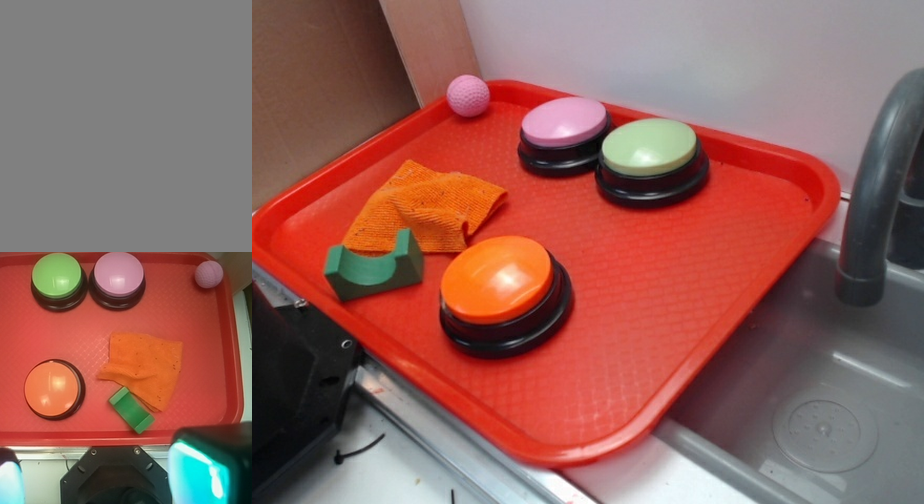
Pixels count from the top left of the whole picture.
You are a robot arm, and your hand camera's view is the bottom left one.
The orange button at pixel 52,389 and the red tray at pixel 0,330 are 131 millimeters apart.
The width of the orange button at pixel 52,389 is 78 millimeters.
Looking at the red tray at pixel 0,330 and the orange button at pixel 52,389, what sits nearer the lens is the orange button.
